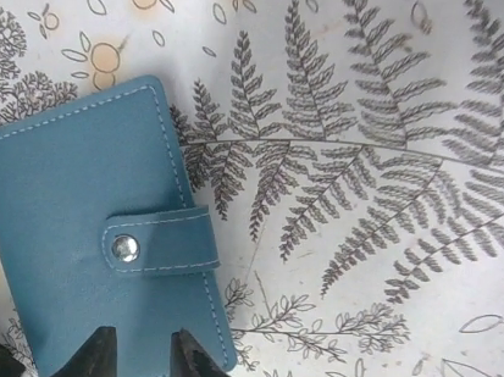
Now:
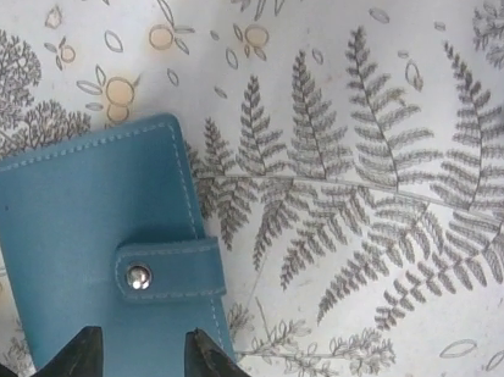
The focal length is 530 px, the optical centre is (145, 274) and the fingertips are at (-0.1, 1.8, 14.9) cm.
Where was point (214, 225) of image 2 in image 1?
[208, 195]
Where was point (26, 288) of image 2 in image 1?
[16, 266]
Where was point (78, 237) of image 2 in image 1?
[65, 210]
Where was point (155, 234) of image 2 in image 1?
[142, 205]
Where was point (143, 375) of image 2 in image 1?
[138, 353]
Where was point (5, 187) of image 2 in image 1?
out of view
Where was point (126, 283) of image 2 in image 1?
[114, 257]
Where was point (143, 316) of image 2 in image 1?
[133, 292]
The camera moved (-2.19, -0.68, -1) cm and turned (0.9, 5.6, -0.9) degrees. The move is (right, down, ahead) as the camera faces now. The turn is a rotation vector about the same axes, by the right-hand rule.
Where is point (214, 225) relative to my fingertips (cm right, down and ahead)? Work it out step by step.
Match in image 1: (208, 195)
Lens distortion: small
With the camera's turn undone = (208, 195) rotated by (-0.9, -5.6, 0.9) degrees = (157, 205)
Parallax in x = 157 - 214 = -57 px
Pixels from centre = 157 - 145 = 12 px
Depth = (focal length * move right - pixels from centre * move ahead) / parallax = (530 * (-2.19) - 12 * (-1)) / (-57) = (-1160.7 - (-12)) / (-57) = -1148.7 / (-57) = 20.2 cm
Right of the camera = (x - centre x) * depth / focal length = (214 - 145) * 20.2 / 530 = 2.6 cm
Down from the camera = (y - centre y) * depth / focal length = (225 - 274) * 20.2 / 530 = -1.9 cm
From the fingertips = (right, down, depth) - fingertips = (2.6, -1.9, 20.2) - (-0.1, 1.8, 14.9) = (2.7, -3.7, 5.3) cm
Is that point where the fingertips would close? no
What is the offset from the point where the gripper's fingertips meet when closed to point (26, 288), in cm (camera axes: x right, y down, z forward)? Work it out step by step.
Match in image 1: (16, 266)
Lens distortion: small
With the camera's turn undone = (16, 266) rotated by (-0.9, -5.6, 0.9) degrees = (-40, 272)
Parallax in x = -40 - 26 = -66 px
Pixels from centre = -40 - 145 = -185 px
Depth = (focal length * move right - pixels from centre * move ahead) / parallax = (530 * (-2.19) - (-185) * (-1)) / (-66) = (-1160.7 - 185) / (-66) = -1345.7 / (-66) = 20.4 cm
Right of the camera = (x - centre x) * depth / focal length = (26 - 145) * 20.4 / 530 = -4.6 cm
Down from the camera = (y - centre y) * depth / focal length = (288 - 274) * 20.4 / 530 = 0.5 cm
From the fingertips = (right, down, depth) - fingertips = (-4.6, 0.5, 20.4) - (-0.1, 1.8, 14.9) = (-4.5, -1.3, 5.5) cm
Is that point where the fingertips would close? no
